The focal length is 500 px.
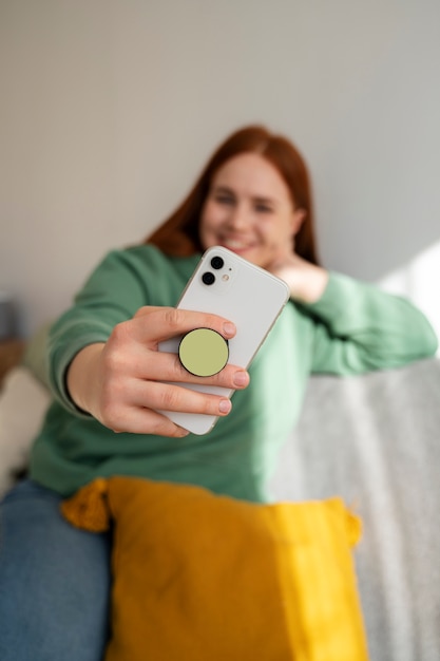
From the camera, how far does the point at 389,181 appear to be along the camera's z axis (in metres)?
0.99

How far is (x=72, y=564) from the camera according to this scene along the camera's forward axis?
2.17 ft

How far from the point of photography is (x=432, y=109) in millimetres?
912

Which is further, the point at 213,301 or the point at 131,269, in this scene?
the point at 131,269

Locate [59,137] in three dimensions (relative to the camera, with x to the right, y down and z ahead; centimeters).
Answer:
(-46, -55, 142)

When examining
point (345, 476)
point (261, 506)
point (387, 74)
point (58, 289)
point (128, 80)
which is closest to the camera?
point (261, 506)

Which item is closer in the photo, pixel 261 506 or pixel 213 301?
pixel 213 301

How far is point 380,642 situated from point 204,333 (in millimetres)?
517

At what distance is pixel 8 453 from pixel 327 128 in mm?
939

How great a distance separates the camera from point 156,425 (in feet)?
1.34

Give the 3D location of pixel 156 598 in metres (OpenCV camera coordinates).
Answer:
(-0.08, 0.32, 0.60)

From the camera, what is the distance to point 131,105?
1.29 meters

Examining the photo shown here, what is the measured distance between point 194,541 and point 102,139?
1.12 meters

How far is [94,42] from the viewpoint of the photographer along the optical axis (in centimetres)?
130

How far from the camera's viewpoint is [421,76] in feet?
2.99

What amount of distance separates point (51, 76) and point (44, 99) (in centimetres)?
6

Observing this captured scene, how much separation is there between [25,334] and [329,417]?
1165 millimetres

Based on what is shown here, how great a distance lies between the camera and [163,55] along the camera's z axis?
3.95 ft

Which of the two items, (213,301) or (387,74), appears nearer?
(213,301)

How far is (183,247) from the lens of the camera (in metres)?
0.93

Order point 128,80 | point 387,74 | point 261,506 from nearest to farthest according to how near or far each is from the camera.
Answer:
point 261,506 → point 387,74 → point 128,80

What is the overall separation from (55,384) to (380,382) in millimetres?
607

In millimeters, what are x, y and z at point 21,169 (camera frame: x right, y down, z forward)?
(-600, -487, 1502)
